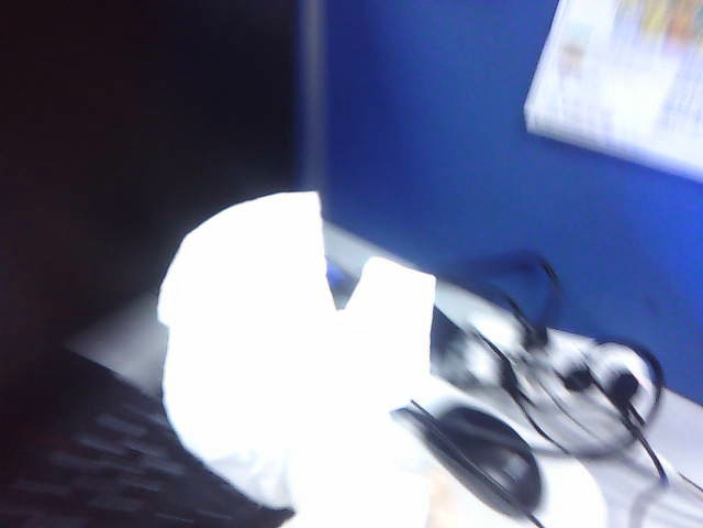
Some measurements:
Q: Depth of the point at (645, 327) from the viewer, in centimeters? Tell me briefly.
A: The point at (645, 327) appears at a camera distance of 54.2 cm.
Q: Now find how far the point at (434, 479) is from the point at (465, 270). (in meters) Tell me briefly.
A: The distance separating the point at (465, 270) and the point at (434, 479) is roughly 0.295 m.
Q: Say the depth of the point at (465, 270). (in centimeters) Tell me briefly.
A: From the lens, the point at (465, 270) is about 63.9 cm away.
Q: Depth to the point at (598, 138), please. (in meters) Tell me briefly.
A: Relative to the camera, the point at (598, 138) sits at a depth of 0.463 m.
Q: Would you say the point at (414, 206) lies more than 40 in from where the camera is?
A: no
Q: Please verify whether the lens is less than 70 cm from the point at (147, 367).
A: yes
